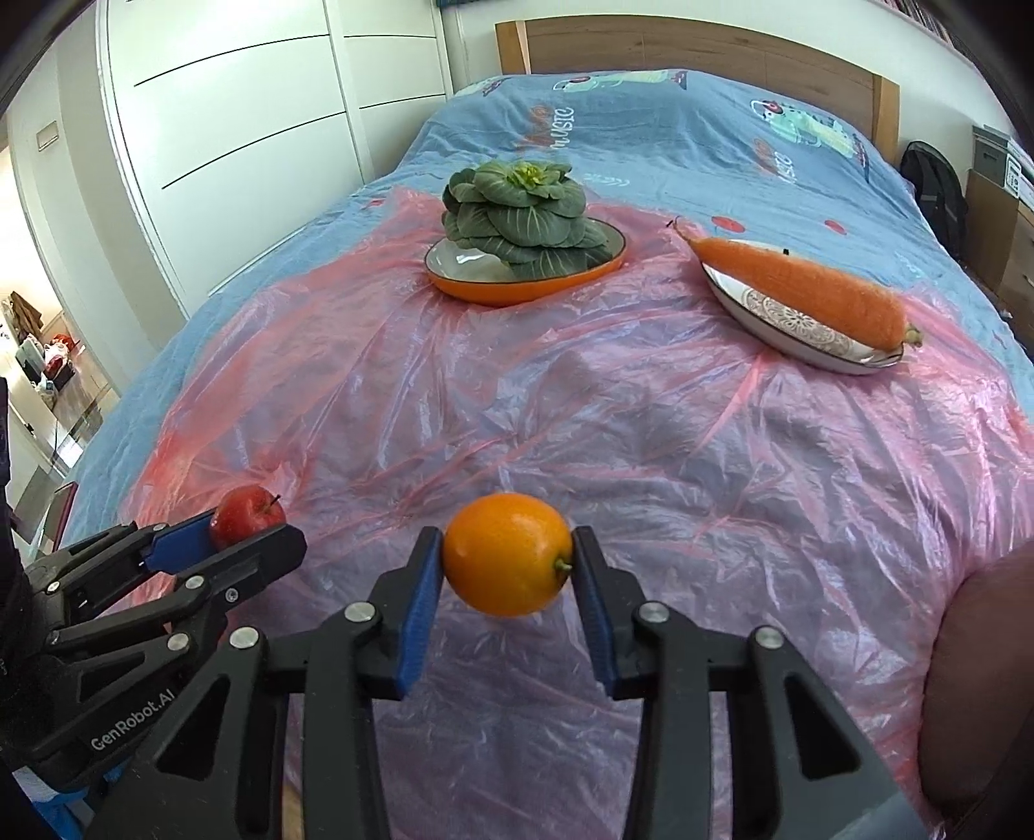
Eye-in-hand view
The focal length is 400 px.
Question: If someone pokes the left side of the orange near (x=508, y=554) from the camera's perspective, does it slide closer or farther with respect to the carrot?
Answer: closer

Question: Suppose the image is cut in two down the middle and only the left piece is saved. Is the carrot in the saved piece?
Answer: no

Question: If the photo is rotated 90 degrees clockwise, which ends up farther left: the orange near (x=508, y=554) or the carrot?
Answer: the orange

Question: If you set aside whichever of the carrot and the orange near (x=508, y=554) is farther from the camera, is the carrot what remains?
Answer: no

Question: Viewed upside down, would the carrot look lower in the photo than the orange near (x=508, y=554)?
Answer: yes

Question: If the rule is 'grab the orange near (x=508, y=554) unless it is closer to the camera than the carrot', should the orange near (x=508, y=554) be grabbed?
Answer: no

